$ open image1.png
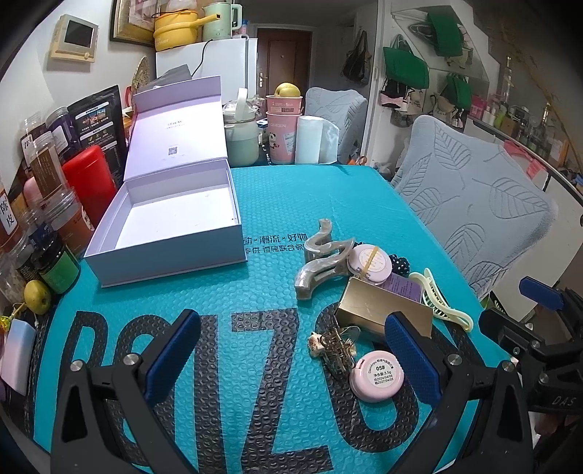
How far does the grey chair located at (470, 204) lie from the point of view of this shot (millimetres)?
333

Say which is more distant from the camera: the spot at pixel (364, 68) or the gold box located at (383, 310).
spot at pixel (364, 68)

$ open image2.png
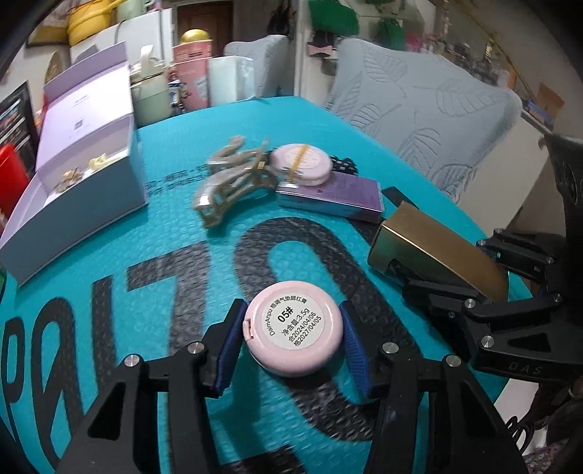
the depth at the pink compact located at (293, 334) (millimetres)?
96

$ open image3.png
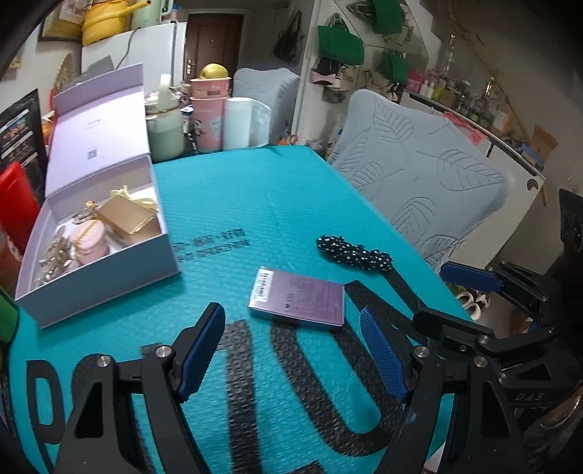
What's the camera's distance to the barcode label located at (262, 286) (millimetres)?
214

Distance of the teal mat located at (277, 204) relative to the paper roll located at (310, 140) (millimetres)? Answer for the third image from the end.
213

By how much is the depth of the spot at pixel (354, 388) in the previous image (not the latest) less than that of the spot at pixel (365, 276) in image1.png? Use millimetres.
140

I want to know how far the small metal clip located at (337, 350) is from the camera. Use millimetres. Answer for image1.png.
178

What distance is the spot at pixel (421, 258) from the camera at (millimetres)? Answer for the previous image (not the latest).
116

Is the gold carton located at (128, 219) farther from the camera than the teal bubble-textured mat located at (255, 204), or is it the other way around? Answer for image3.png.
teal bubble-textured mat

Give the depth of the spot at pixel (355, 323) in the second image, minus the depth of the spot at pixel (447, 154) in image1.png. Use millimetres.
-301

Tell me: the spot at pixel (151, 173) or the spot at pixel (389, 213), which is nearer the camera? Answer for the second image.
spot at pixel (389, 213)

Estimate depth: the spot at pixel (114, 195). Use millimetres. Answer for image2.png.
160

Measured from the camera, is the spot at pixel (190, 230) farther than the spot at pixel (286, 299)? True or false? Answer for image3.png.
true

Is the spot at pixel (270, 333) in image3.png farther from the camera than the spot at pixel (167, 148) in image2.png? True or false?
false

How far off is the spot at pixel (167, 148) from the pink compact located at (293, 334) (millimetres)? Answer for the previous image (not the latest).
311

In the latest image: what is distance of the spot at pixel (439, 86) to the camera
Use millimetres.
997

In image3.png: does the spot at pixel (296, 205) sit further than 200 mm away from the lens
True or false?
true

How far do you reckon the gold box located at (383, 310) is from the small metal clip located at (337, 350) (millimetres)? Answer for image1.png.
58

